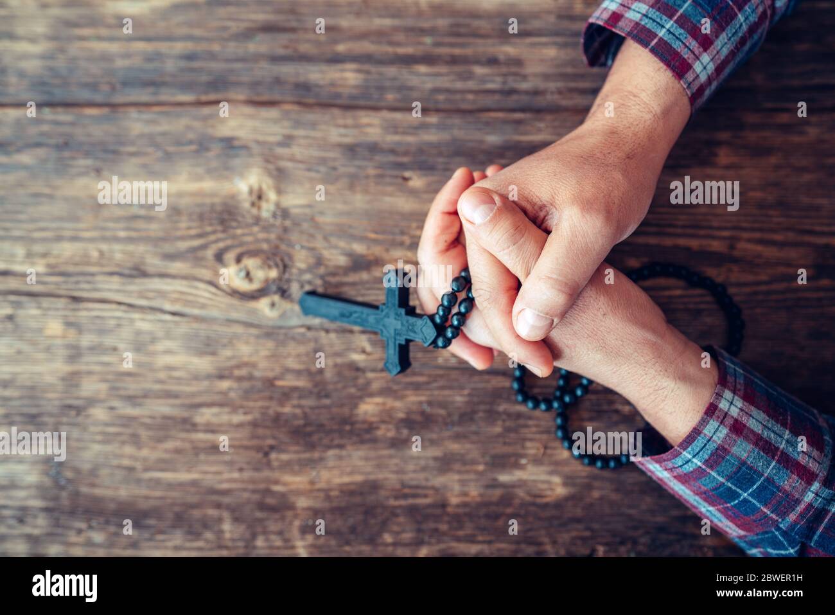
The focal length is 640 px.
I'm about to grab the black crucifix at pixel x=379, y=319. How wide is it? ~5.4 cm
what is distance between the black crucifix at pixel x=379, y=319 and the black rosary at pixel x=449, y=327 ~4.1 cm
